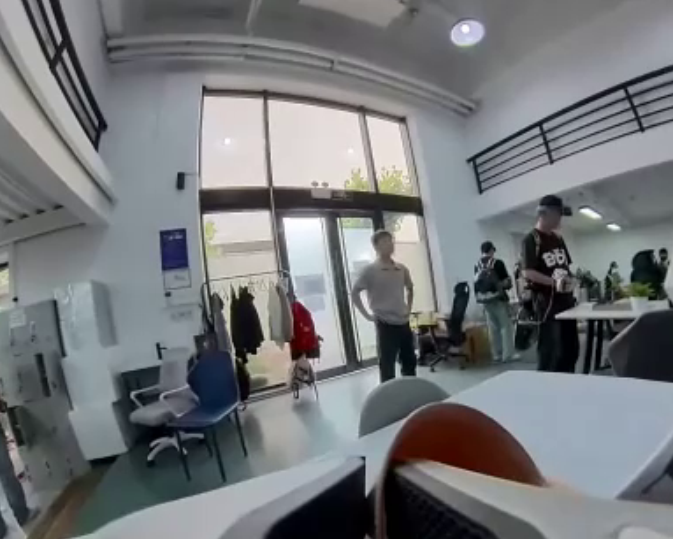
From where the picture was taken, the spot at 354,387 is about 304 centimeters away.
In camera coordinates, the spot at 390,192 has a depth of 459 centimeters.
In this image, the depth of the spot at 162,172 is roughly 300 centimeters.
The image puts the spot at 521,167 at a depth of 408 centimeters.
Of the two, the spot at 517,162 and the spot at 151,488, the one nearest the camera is the spot at 151,488.
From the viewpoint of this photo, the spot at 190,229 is 302 centimeters away.
